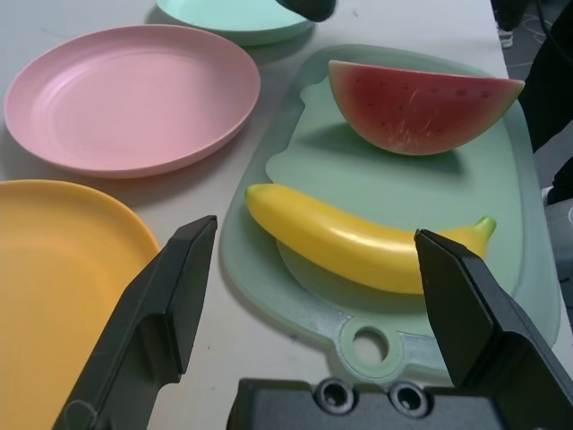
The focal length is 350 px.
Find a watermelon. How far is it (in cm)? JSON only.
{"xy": [413, 112], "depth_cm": 27.2}
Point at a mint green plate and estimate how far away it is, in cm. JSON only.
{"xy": [245, 21], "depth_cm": 41.9}
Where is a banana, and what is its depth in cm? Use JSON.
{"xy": [372, 254], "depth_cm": 20.2}
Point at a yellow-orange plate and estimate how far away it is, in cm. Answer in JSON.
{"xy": [74, 245], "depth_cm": 22.5}
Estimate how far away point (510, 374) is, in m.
0.080
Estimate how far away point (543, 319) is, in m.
0.213
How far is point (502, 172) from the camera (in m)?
0.287
